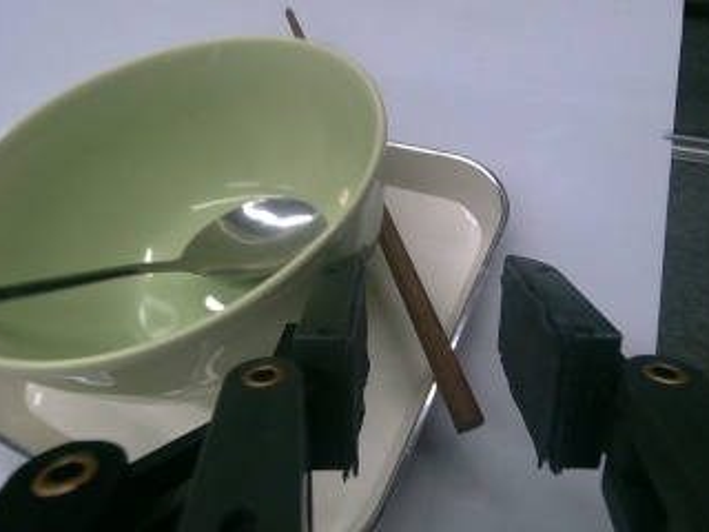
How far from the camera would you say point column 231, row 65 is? 167 millimeters
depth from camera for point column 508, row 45 253 millimeters
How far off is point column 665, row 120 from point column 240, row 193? 182 millimeters
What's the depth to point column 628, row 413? 62 millimeters
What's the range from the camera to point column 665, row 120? 198 millimeters
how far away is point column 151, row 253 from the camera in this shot 182 millimeters
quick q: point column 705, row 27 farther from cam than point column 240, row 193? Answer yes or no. Yes
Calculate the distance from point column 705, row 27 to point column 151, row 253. 1661 millimeters
